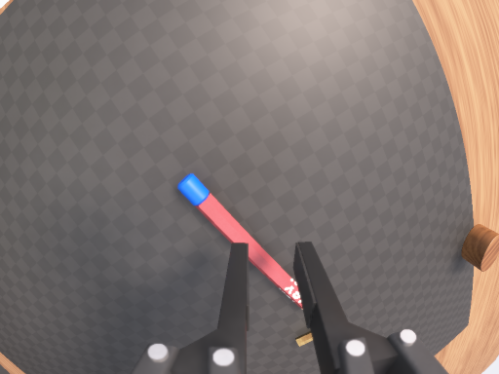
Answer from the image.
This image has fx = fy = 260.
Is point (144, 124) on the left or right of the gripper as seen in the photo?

left

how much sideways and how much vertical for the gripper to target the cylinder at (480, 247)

0.179 m right and 0.037 m down

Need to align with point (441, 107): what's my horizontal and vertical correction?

0.112 m right and 0.062 m up

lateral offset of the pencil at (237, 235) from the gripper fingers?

0.014 m left

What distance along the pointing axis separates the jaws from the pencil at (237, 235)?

0.018 m

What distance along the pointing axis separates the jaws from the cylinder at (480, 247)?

0.033 m

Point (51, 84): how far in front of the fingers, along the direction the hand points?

0.020 m

